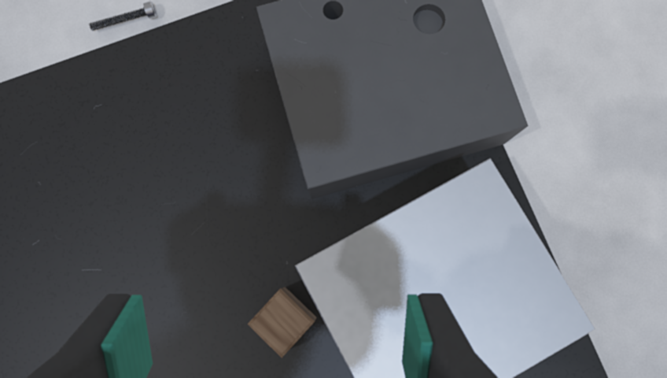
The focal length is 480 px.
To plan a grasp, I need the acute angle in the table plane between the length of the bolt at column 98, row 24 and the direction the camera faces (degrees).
78 deg
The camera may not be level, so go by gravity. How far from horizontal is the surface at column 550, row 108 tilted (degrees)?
0 deg
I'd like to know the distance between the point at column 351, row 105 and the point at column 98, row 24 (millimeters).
163 millimeters
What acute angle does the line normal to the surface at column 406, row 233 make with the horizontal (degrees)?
90 deg
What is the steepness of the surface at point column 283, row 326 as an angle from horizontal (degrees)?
0 deg
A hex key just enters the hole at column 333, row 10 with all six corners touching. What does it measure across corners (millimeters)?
11 millimeters
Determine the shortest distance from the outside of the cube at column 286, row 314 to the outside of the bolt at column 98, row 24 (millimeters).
176 millimeters
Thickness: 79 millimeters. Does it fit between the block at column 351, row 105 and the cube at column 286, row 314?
No
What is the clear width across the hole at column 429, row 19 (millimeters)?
17 millimeters
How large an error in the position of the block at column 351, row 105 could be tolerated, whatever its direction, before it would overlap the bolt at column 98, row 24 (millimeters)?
67 millimeters
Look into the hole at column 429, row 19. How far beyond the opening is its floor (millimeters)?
6 millimeters
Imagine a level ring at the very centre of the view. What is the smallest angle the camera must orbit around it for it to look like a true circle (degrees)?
9 deg
